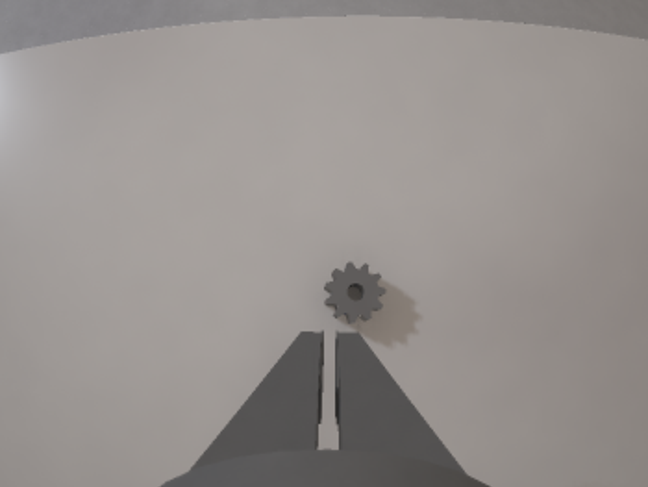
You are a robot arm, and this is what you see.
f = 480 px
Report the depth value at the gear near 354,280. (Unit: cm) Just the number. 24.3
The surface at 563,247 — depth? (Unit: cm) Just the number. 26.8
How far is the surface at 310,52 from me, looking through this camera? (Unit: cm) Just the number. 28.5
